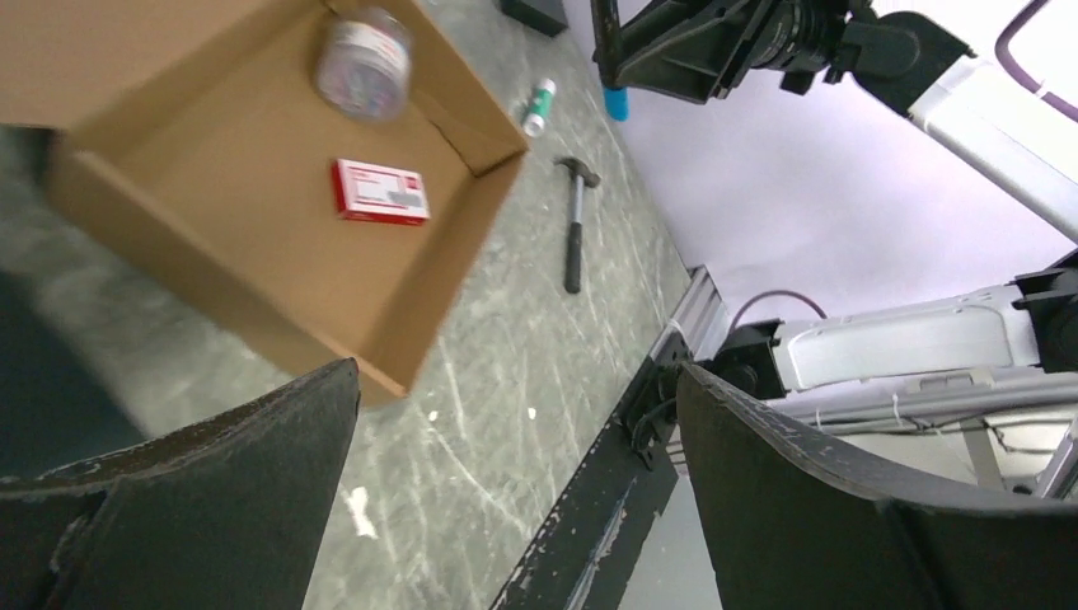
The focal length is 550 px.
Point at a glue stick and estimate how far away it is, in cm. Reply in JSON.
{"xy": [544, 92], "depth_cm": 59.8}
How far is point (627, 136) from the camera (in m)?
0.80
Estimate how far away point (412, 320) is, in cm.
36.9
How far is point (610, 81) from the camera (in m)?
0.39
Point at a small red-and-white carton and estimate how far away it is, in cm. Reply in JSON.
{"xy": [379, 191], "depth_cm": 38.7}
